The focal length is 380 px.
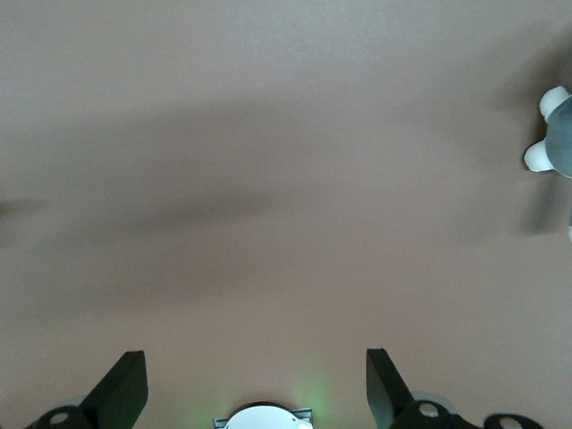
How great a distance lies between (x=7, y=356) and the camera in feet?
2.007

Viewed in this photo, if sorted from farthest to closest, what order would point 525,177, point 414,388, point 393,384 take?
point 414,388
point 525,177
point 393,384

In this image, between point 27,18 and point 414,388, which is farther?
point 414,388

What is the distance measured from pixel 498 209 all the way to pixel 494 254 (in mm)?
77

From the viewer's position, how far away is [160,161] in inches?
19.81

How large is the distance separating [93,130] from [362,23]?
0.366 metres

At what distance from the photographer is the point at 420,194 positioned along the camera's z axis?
53.9cm

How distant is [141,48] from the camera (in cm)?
45.0

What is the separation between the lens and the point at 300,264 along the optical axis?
22.56 inches

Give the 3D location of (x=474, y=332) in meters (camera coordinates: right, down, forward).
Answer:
(0.325, 0.204, 0.640)

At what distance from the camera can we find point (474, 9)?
45.1 cm

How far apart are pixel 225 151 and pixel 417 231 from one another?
0.305 meters

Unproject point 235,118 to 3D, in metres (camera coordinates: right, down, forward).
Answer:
(-0.066, -0.125, 0.486)

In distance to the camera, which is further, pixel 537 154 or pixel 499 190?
pixel 499 190

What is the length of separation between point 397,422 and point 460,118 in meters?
0.485

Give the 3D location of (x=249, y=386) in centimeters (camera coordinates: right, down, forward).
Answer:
(-6.5, 31.0, 66.4)

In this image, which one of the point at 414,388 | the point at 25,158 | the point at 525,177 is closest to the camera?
the point at 25,158

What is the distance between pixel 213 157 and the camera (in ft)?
1.655

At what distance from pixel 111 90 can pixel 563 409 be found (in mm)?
959

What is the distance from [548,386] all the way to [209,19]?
0.844m

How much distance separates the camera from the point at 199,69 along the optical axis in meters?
0.462

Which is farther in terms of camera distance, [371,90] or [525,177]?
[525,177]

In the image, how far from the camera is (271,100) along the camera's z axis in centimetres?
48.0
